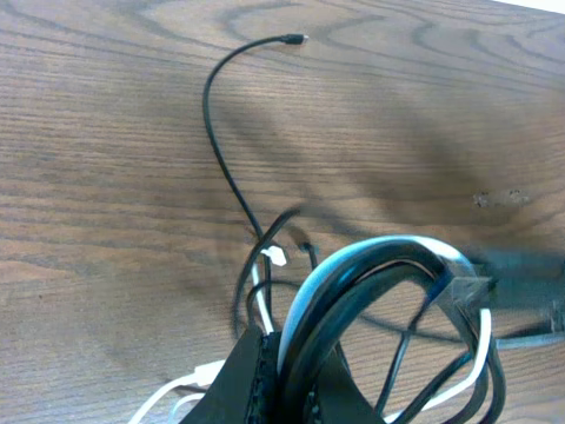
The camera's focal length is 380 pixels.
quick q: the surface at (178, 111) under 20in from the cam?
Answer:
Yes.
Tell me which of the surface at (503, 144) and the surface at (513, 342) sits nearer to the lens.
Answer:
surface at (513, 342)
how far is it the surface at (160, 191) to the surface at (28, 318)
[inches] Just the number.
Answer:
5.0
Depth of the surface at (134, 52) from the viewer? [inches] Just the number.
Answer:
13.6
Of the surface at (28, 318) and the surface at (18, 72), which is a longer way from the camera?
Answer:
surface at (18, 72)
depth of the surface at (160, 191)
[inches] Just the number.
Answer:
12.3
